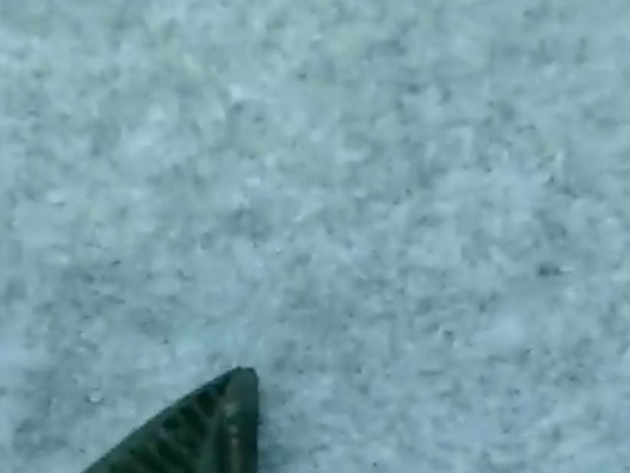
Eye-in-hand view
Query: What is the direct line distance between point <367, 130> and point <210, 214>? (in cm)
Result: 3.0 centimetres
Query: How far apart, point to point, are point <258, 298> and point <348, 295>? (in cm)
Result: 1.5 centimetres
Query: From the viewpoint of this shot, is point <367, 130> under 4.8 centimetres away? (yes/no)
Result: no
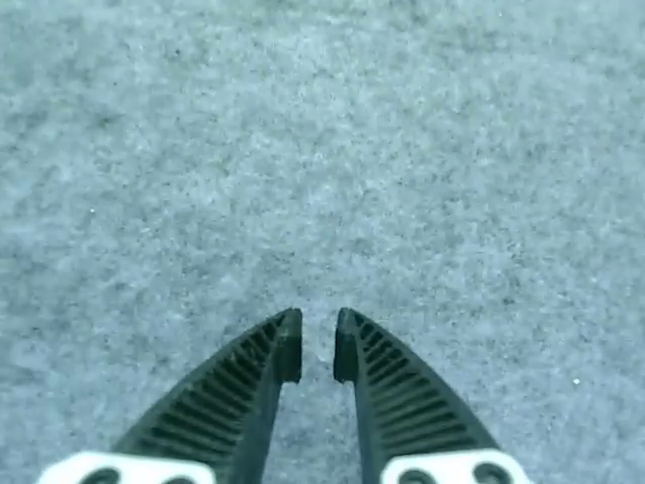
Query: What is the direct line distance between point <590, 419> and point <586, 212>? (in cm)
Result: 6.9 centimetres
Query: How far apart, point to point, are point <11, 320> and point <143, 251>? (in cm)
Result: 4.1 centimetres
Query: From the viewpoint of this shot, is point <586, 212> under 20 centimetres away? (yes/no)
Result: yes
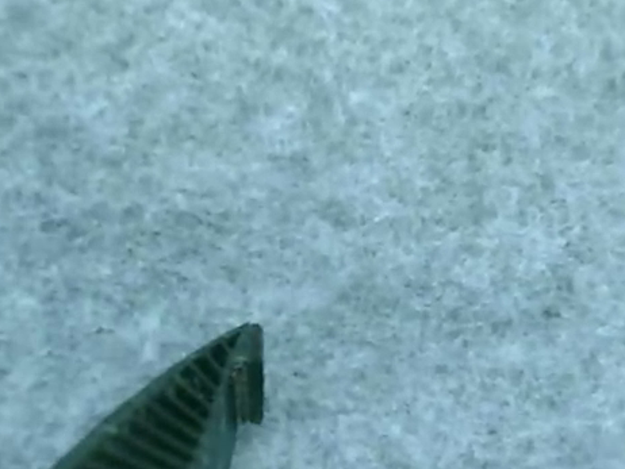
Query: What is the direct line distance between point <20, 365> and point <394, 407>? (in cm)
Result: 7.2 centimetres
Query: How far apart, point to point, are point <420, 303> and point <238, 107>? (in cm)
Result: 5.5 centimetres
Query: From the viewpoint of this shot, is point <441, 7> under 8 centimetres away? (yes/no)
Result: no
